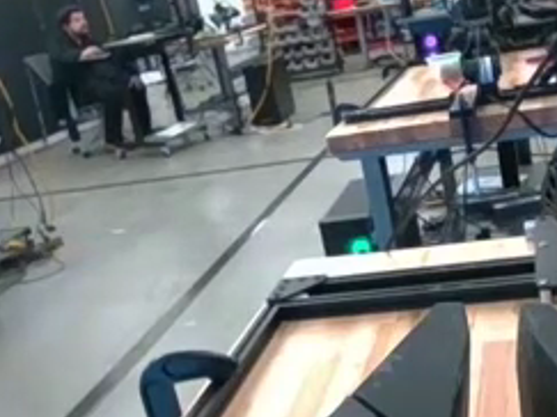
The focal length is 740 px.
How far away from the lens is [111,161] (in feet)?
18.569

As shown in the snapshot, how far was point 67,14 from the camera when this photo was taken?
5315 mm

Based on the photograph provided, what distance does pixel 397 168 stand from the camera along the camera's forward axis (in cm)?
221.8

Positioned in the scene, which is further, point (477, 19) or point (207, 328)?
point (207, 328)

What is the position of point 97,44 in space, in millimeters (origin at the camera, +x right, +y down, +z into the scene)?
(-1193, -1120, 5436)

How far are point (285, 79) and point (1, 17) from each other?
1.836 m

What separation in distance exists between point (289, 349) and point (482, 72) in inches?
44.31

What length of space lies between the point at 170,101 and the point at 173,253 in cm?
202.1

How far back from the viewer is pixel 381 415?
0.070 m

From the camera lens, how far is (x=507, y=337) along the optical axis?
2.313ft

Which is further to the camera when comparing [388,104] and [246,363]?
[388,104]

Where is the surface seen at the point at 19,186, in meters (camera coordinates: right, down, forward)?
(-1.648, -0.142, 5.319)

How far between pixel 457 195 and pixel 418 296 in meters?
1.684

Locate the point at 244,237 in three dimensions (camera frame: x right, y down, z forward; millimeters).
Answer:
(-153, 145, 3877)

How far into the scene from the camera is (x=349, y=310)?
0.848 metres

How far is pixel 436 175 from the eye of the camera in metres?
2.493

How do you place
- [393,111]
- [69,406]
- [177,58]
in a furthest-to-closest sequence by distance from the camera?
[177,58], [69,406], [393,111]

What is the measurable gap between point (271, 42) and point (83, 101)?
135.0cm

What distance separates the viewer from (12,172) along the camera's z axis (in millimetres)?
5265

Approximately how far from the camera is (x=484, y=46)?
1.804 metres

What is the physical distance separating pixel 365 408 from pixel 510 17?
195.7 centimetres

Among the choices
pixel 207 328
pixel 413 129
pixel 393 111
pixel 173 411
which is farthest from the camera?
pixel 207 328

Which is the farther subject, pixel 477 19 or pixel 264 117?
pixel 264 117
